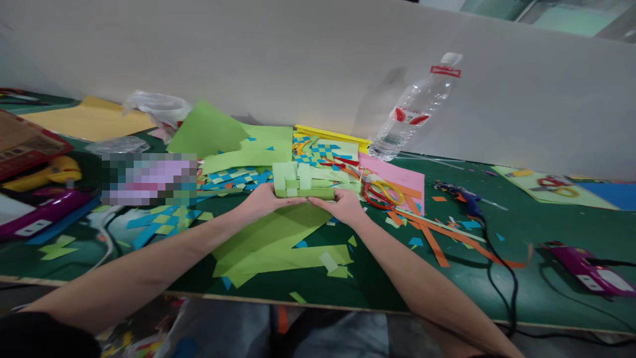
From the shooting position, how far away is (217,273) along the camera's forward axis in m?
0.227

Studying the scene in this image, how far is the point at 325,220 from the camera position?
1.060 feet

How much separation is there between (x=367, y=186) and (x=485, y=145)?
0.587 metres

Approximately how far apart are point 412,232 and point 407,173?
0.818 feet

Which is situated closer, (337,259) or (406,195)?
(337,259)

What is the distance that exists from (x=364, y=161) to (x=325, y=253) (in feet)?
1.192

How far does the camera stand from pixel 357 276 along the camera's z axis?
9.94 inches

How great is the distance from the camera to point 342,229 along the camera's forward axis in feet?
1.025

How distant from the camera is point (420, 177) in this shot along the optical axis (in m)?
0.482

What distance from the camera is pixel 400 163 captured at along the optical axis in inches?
20.81

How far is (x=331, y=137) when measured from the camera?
0.523 m

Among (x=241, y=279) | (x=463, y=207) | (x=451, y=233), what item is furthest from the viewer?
(x=463, y=207)

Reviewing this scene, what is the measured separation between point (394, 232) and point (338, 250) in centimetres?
13.6

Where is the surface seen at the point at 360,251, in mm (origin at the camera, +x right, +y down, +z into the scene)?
(73, 171, 284)

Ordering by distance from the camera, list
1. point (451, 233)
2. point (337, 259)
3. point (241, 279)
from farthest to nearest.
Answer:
point (451, 233) > point (337, 259) > point (241, 279)

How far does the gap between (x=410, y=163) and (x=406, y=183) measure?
139 millimetres

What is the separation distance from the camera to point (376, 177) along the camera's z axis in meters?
0.443

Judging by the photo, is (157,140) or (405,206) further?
(157,140)

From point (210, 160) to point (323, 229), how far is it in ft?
1.189

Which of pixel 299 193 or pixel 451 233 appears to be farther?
pixel 451 233

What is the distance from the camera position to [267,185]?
273 mm

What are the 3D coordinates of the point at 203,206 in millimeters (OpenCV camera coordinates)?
(-233, 69, 306)

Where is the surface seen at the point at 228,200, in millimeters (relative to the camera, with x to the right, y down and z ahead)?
(-194, 56, 326)
